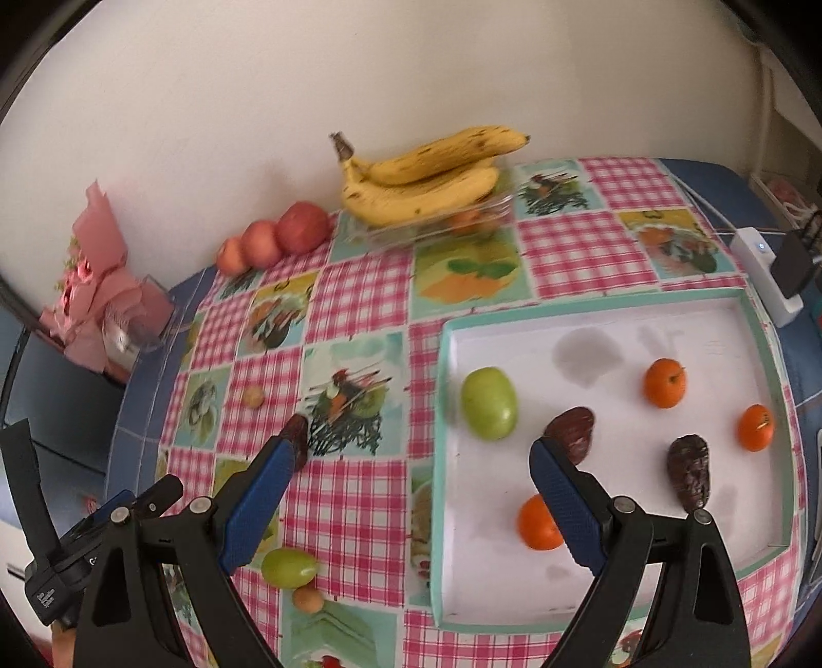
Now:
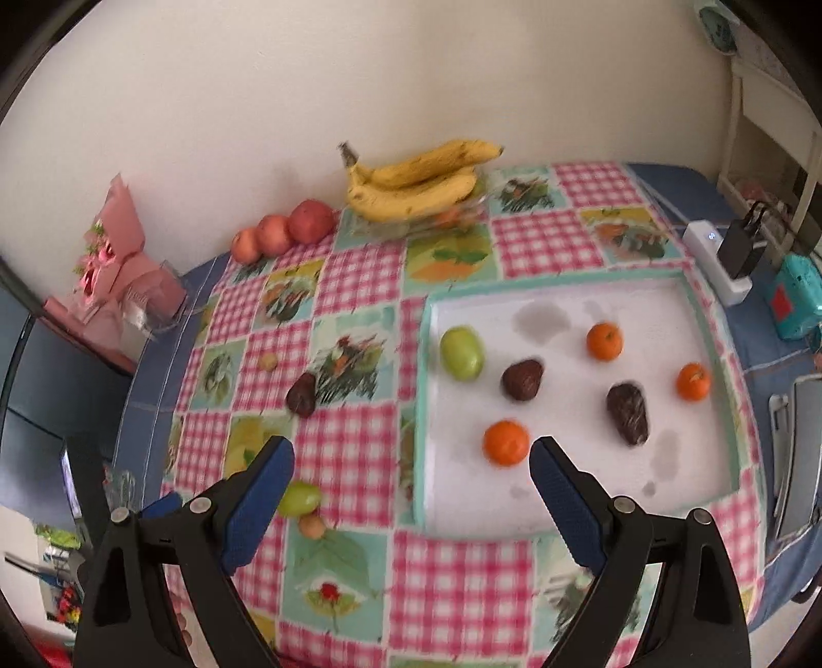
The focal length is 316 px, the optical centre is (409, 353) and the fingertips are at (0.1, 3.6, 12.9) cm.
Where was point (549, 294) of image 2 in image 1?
[596, 319]
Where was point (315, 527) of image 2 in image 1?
[312, 602]
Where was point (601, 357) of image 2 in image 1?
[661, 404]
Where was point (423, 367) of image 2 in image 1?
[439, 415]
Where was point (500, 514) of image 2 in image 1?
[533, 597]
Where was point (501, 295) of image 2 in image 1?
[537, 321]
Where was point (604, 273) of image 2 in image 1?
[657, 292]
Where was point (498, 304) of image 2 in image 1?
[534, 331]
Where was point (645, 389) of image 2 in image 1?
[707, 439]
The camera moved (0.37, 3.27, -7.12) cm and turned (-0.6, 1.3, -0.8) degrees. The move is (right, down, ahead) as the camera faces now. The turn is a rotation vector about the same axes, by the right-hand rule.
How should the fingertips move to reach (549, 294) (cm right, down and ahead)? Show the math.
Same point in image 1: (596, 319)
Lens distortion: too large to triangulate
Depth ≈ 30.1 cm
Right of the camera ≈ 14.5 cm
Down from the camera ≈ -6.1 cm
Offset = (right, down, depth) - fingertips = (14.5, -6.1, 30.1) - (0.1, 3.6, 12.9) = (14.4, -9.7, 17.2) cm
Between the fingers? no
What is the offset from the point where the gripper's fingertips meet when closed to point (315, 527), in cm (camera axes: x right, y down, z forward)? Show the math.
Same point in image 1: (312, 602)
Lens distortion: too large to triangulate
Depth ≈ 25.8 cm
Right of the camera ≈ -8.9 cm
Down from the camera ≈ 16.6 cm
Offset = (right, down, depth) - fingertips = (-8.9, 16.6, 25.8) - (0.1, 3.6, 12.9) = (-9.0, 13.0, 12.9) cm
Between the fingers? no
